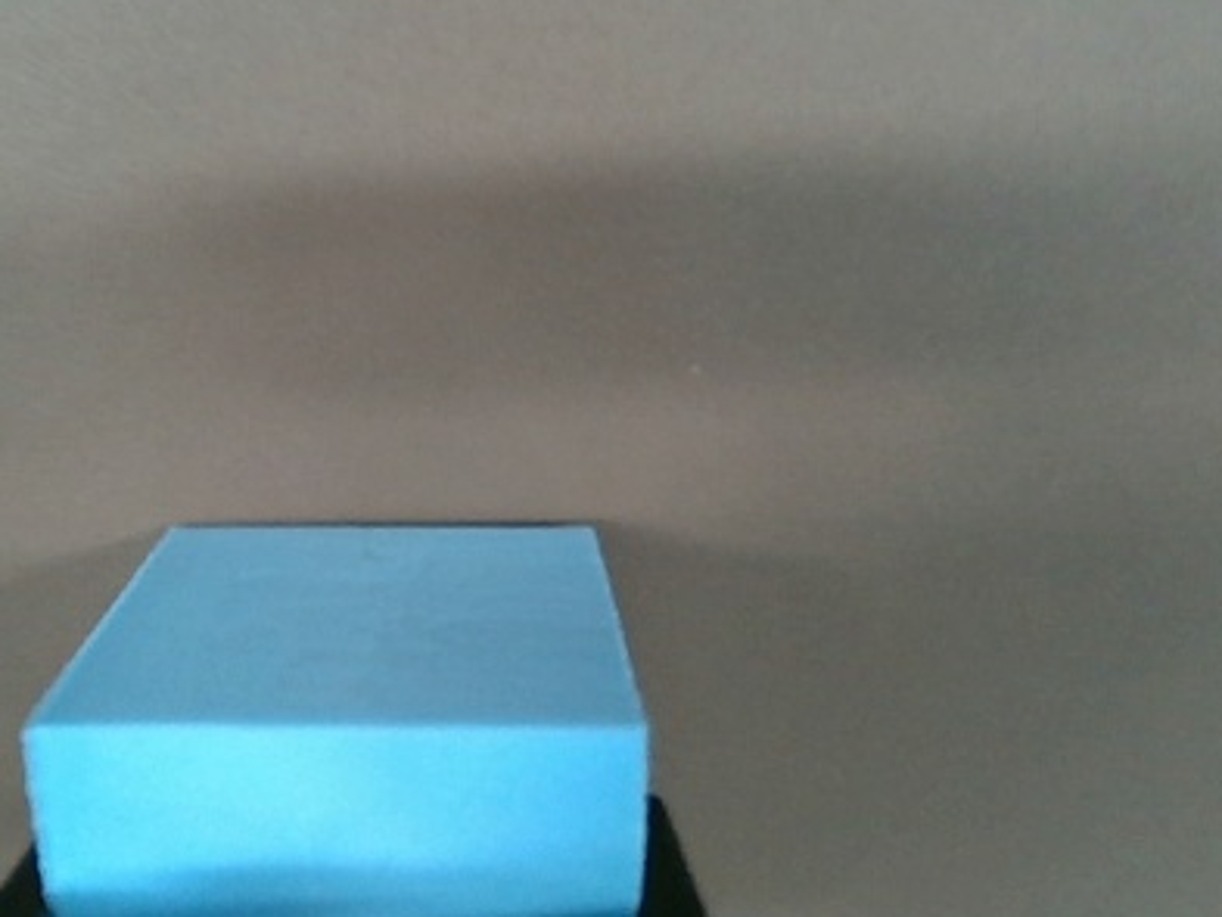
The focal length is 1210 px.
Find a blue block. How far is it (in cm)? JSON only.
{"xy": [340, 756], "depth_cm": 11.9}
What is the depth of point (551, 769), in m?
0.12
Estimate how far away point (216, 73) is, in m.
0.15
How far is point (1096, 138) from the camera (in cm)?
16.2
